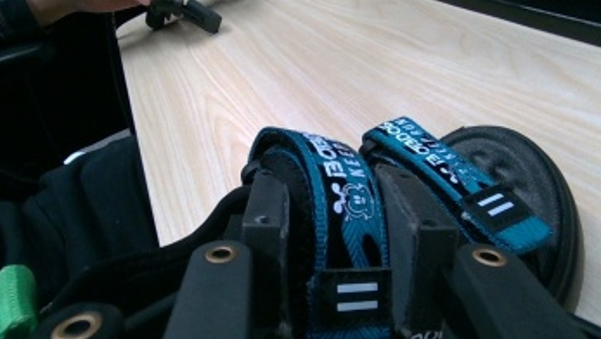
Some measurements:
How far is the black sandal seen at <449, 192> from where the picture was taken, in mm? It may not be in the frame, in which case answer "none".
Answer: 93 mm.
